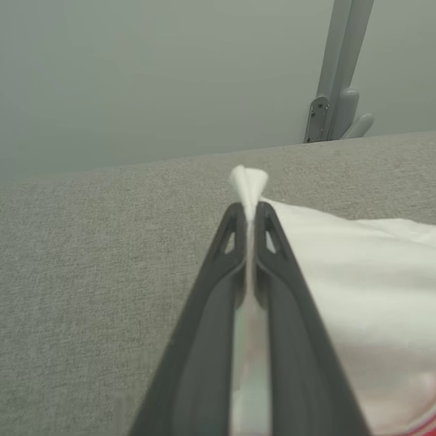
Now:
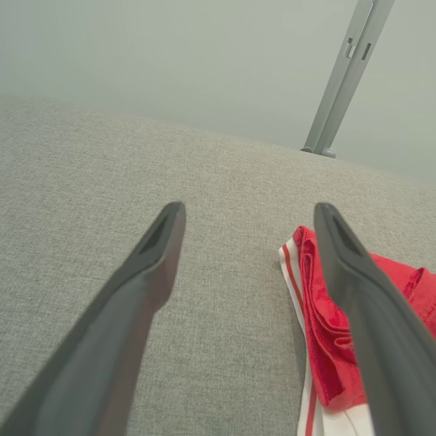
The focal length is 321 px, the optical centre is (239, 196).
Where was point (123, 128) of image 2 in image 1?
[42, 254]
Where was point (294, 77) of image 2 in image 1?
[286, 4]
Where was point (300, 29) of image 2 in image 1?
out of view
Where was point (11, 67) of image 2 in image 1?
out of view
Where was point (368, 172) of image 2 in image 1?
out of view
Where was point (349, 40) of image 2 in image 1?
out of view
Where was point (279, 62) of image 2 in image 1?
out of view
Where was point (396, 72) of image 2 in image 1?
out of view
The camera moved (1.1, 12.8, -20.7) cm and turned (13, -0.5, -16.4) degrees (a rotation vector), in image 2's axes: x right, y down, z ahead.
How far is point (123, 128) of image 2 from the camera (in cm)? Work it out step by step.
In image 1: (42, 254)
Lens distortion: small
Without the rotation = (42, 254) rotated by (-13, 0.5, 16.4) degrees = (17, 270)
Parallax in y = 270 - 128 = 142 px
Pixels from centre = 270 - 196 = 74 px
Depth = (focal length * move down - pixels from centre * move ahead) / parallax = (321 * 12.8 - 74 * (-20.7)) / 142 = (4108.8 - (-1531.8)) / 142 = 5640.6 / 142 = 39.7 cm
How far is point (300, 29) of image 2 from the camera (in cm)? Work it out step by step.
In image 1: out of view, so can't triangulate
Depth by eye ~ 66.6 cm
